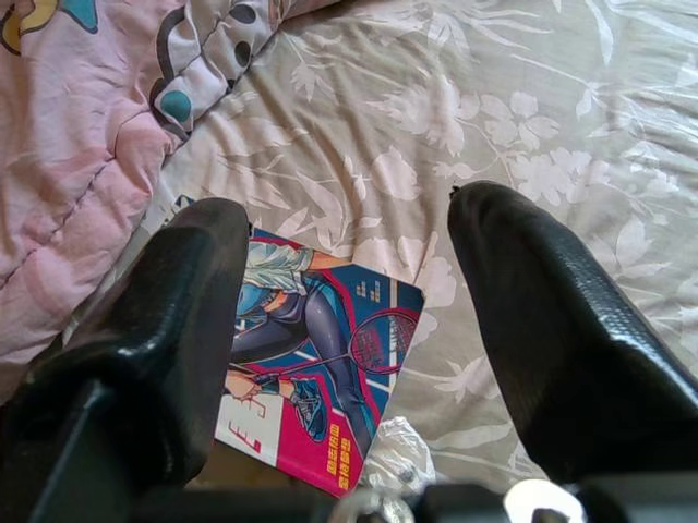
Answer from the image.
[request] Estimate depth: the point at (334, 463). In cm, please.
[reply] 27.9 cm
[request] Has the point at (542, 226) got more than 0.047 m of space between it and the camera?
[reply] yep
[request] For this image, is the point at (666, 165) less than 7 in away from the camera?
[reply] nope
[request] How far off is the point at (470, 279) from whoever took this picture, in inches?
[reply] 3.7 in
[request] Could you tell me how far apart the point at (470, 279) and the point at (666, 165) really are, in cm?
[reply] 42.3 cm
